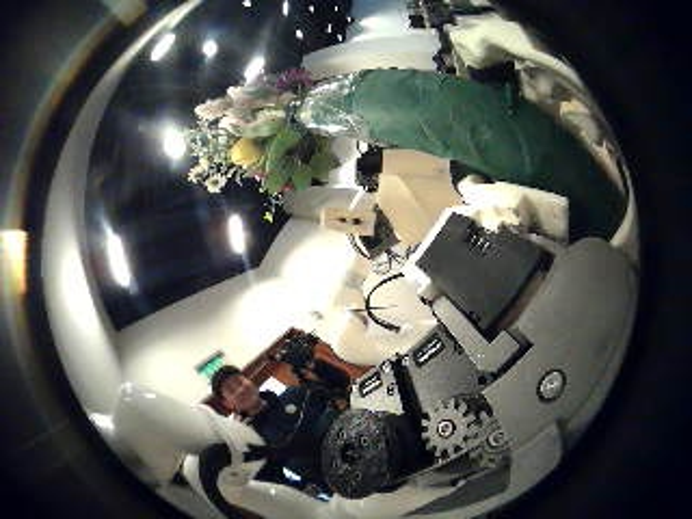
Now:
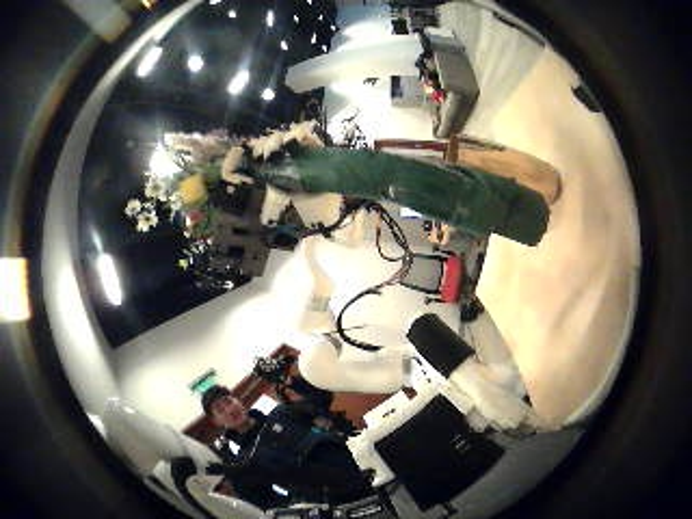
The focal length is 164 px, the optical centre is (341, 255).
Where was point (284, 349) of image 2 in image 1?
[293, 331]
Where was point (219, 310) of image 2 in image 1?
[226, 293]
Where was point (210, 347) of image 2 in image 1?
[218, 329]
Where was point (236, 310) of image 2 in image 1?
[244, 294]
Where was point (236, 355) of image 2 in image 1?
[243, 338]
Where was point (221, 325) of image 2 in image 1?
[229, 308]
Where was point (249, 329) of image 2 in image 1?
[257, 312]
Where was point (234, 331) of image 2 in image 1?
[242, 314]
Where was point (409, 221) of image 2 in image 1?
hidden
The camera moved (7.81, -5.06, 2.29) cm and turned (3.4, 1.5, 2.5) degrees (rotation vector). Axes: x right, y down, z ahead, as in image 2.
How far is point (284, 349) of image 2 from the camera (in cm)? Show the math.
In image 1: (293, 331)
Lens distortion: too large to triangulate
Estimated depth: about 168.1 cm
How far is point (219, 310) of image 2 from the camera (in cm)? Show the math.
In image 1: (226, 293)
Lens distortion: too large to triangulate
Estimated depth: about 219.6 cm
